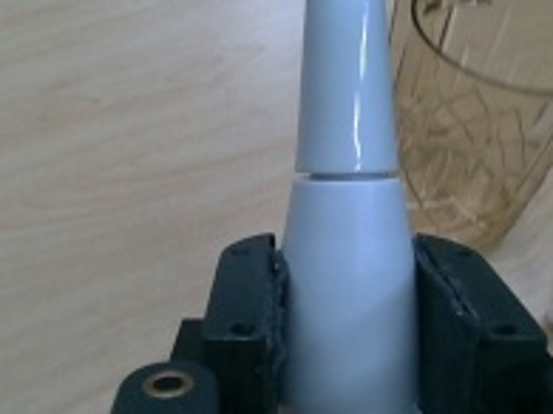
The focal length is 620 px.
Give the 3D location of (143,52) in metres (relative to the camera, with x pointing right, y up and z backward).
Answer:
(-0.075, 0.087, -0.356)

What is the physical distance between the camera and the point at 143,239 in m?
0.278

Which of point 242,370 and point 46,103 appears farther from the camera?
point 46,103

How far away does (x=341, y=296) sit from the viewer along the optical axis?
91 millimetres

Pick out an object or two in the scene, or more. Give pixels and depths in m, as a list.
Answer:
- electric toothbrush [347, 282]: 0.091 m

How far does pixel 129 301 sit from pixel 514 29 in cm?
20.0

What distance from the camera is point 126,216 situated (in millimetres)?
285

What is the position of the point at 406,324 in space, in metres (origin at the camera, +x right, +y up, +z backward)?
(0.020, -0.018, -0.094)

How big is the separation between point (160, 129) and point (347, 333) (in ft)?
0.812

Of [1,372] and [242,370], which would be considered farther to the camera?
[1,372]

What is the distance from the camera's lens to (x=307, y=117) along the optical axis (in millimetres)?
97

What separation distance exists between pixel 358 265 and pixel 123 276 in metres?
0.193

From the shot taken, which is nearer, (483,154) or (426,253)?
(426,253)

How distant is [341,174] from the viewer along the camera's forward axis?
0.306 feet

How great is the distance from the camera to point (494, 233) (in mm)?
275

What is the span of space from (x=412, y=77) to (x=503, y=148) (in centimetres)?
4.1

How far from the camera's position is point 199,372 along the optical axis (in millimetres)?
70

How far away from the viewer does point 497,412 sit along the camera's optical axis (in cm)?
7.4
